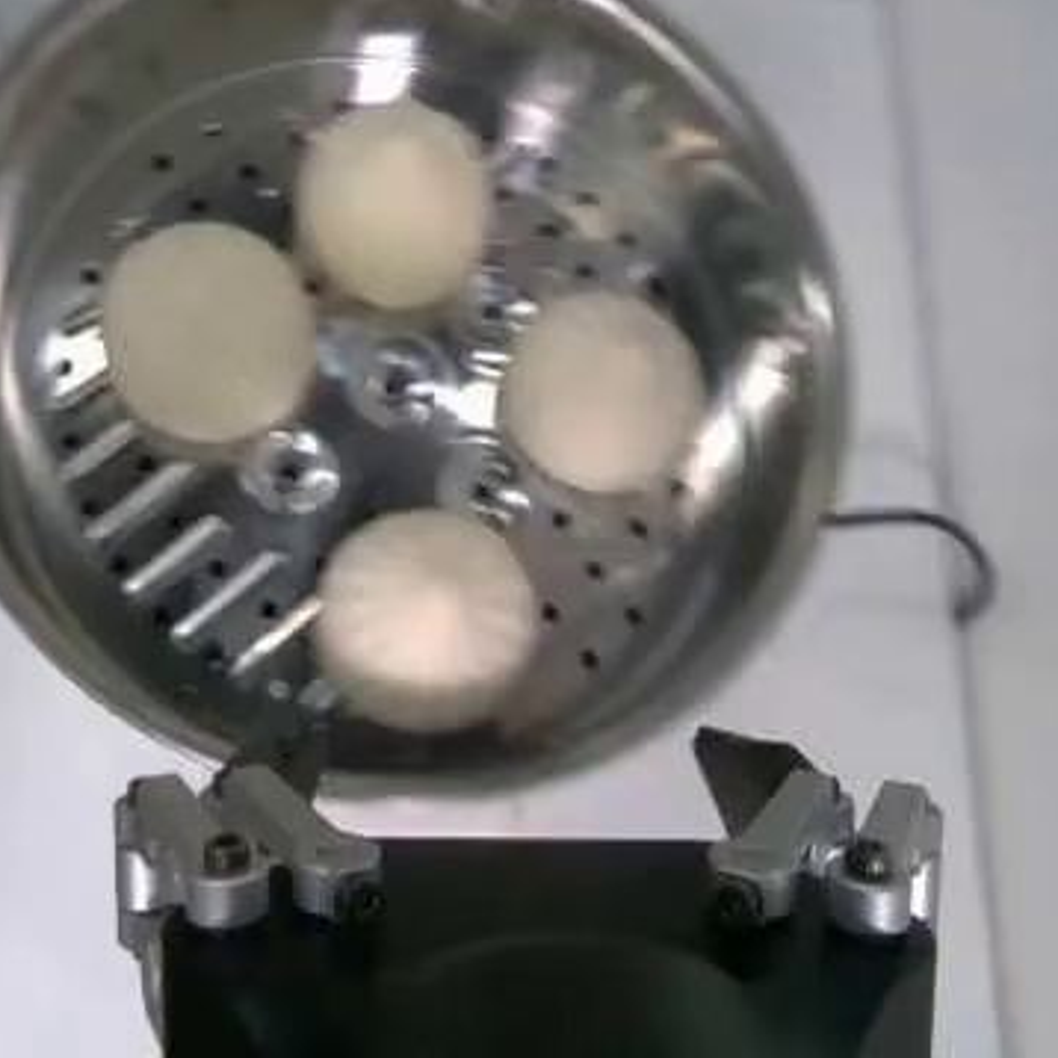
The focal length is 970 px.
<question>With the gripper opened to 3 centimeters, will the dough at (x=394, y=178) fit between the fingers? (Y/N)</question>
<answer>N</answer>
